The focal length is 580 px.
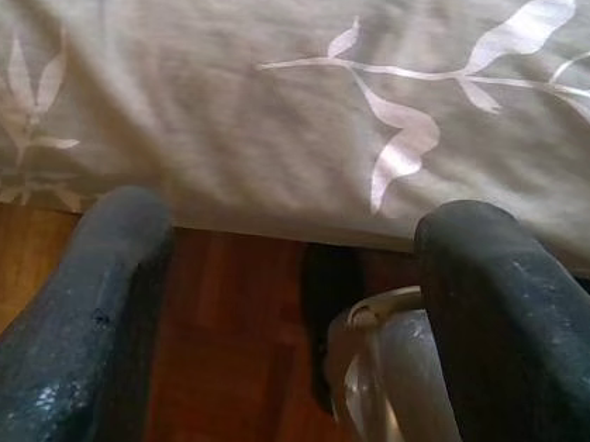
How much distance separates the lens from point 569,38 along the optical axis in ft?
0.683

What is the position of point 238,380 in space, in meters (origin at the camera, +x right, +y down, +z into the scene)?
(-0.074, 0.207, 0.737)

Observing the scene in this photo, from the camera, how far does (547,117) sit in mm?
215

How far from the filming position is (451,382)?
0.308 ft

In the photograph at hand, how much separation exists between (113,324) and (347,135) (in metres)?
0.170

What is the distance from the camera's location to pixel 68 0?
0.715 feet

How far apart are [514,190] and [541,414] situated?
17.2cm

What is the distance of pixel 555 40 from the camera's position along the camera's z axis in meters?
0.209

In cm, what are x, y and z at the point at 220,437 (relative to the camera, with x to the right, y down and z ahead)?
(-9.8, 28.1, 74.1)

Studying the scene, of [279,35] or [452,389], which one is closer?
[452,389]

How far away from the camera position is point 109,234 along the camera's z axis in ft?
0.259

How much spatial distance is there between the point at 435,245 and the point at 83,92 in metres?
0.179

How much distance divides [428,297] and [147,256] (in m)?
0.053

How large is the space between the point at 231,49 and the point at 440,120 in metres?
0.085

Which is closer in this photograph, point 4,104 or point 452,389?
point 452,389

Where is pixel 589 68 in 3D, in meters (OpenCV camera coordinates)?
(0.107, -0.056, 0.210)

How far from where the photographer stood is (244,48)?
0.216 meters

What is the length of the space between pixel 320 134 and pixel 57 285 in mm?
166

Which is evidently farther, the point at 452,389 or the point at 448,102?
the point at 448,102

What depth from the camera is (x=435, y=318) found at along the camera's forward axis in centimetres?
10.0

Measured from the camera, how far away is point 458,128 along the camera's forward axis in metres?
0.219
